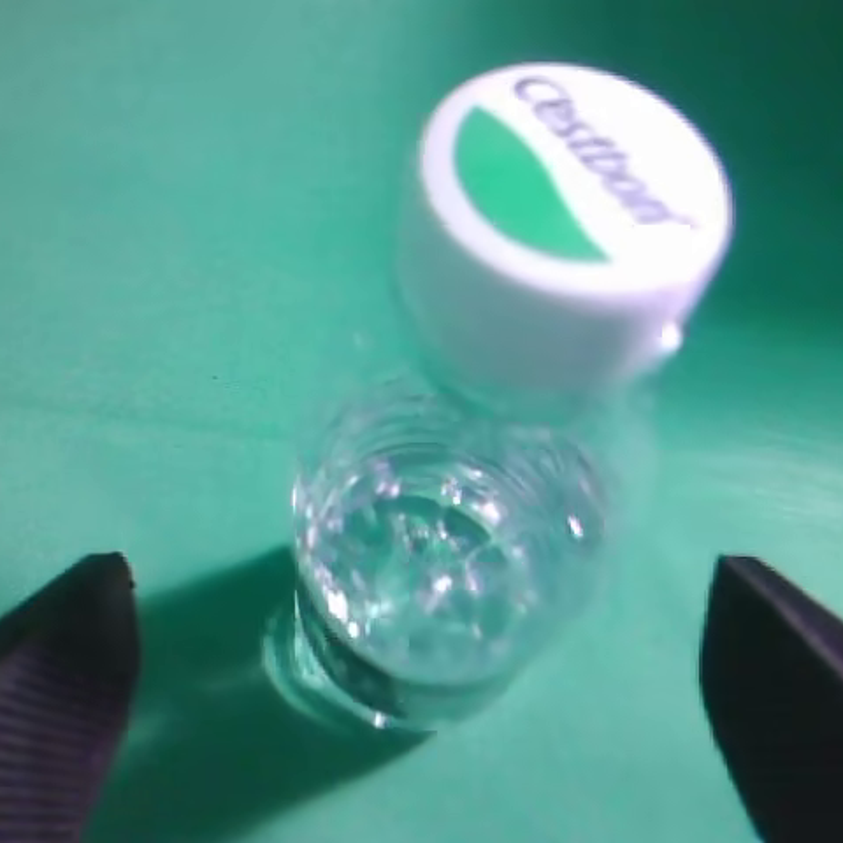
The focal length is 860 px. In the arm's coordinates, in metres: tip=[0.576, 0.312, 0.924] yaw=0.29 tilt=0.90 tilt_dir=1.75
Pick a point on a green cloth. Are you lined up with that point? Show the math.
Green cloth: pixel (78, 264)
Spot straight below the gripper: (362, 749)
Gap right in the image ≈ -0.096 m
Gap up in the image ≈ 0.143 m
Image right, in the arm's axes = (cos(yaw), sin(yaw)) = (cos(0.29), sin(0.29)) = (0.958, 0.286)
Image up, in the arm's axes = (-sin(yaw), cos(yaw)) = (-0.286, 0.958)
Move = gap right * image right + gap up * image up = -0.096 * (0.958, 0.286) + 0.143 * (-0.286, 0.958) = (-0.133, 0.110) m
Goal = tip + move = (0.576, 0.312) + (-0.133, 0.110) = (0.443, 0.422) m
Distance to move = sqrt((-0.133)^2 + 0.110^2) = 0.173 m
Lined up (within 0.02 m)? 0.173 >= 0.02, so no
